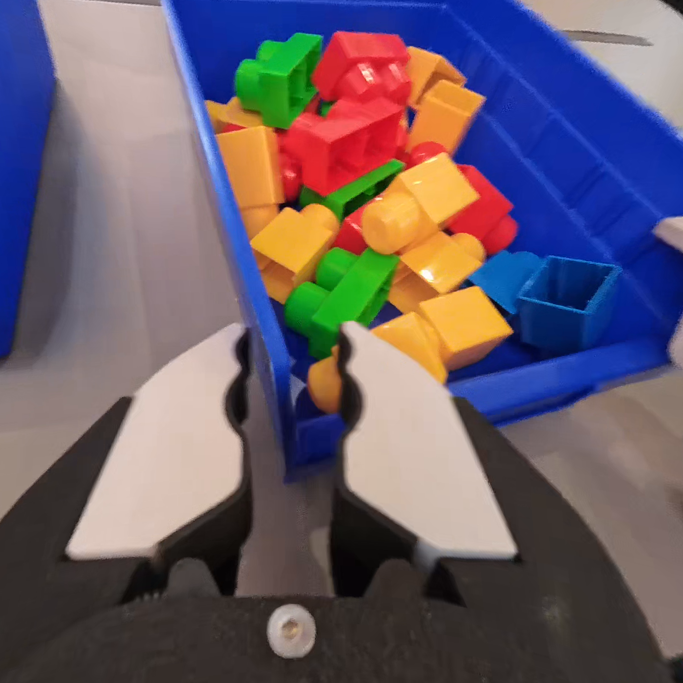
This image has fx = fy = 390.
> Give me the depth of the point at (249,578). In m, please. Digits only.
0.152
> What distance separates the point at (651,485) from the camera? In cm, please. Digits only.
22.0
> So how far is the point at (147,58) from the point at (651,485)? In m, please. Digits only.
0.476
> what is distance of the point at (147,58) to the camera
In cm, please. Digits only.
34.0
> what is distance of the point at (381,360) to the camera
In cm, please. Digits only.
10.8
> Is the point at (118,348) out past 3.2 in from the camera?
Yes
